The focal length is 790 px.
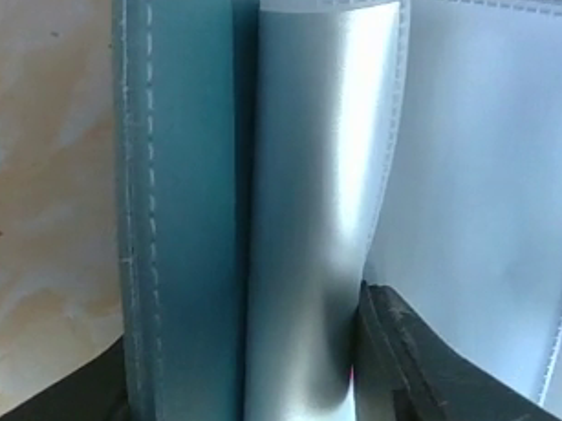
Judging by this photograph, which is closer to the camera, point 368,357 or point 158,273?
point 158,273

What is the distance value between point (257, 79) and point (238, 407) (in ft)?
0.186

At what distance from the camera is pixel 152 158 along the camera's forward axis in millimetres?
88

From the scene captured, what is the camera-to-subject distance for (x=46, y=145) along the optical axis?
13.0cm

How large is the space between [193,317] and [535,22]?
72mm

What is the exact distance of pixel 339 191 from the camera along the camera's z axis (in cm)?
11.6

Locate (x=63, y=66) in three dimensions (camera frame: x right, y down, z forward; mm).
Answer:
(-35, -23, 127)

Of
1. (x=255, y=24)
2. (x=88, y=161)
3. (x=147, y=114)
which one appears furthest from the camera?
(x=88, y=161)

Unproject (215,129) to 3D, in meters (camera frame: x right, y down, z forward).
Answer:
(-0.009, -0.011, 0.104)

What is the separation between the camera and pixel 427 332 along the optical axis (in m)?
0.123

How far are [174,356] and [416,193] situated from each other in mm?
59

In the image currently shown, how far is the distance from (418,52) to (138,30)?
63mm

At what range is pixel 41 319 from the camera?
13.9 cm

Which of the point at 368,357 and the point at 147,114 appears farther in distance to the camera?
the point at 368,357

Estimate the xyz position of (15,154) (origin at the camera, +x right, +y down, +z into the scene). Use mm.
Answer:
(-43, -9, 127)

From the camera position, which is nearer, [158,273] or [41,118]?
[158,273]

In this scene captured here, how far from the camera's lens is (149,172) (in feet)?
0.290

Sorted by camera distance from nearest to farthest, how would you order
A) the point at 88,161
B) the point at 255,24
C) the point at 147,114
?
the point at 147,114 → the point at 255,24 → the point at 88,161

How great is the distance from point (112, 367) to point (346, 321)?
43 mm

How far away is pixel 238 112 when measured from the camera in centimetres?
11.3

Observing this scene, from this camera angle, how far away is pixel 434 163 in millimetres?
138

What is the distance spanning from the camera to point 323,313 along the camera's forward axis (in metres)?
0.126

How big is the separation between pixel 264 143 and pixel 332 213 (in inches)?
0.56
